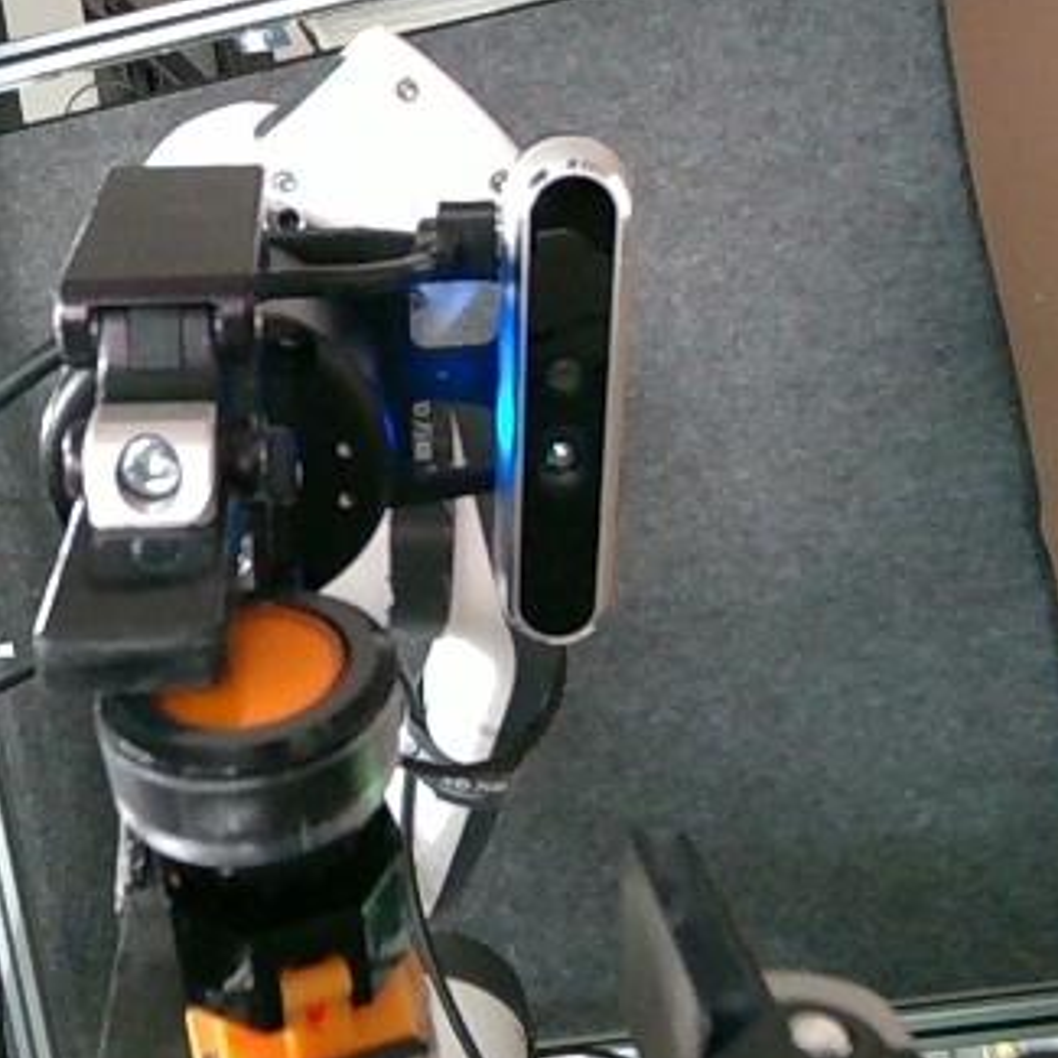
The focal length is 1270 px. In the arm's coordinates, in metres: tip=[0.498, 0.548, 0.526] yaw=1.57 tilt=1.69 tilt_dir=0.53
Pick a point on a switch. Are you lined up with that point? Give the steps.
Switch: pixel (262, 740)
Spot straight below the gripper: (321, 856)
Offset right in the image ≈ -0.027 m
Offset up in the image ≈ 0.001 m
Image right, in the arm's axes = (cos(yaw), sin(yaw)) = (cos(1.57), sin(1.57)) = (0.001, 1.000)
Image up, in the arm's axes = (-sin(yaw), cos(yaw)) = (-1.000, 0.001)
Move = offset right × image right + offset up × image up = -0.027 × (0.001, 1.000) + 0.001 × (-1.000, 0.001) = (-0.001, -0.027) m
Target = tip + move = (0.498, 0.548) + (-0.001, -0.027) = (0.497, 0.521) m
Distance to move = √((-0.001)² + (-0.027)²) = 0.027 m
Lined up (within 0.02 m)? 0.027 ≥ 0.02, so no
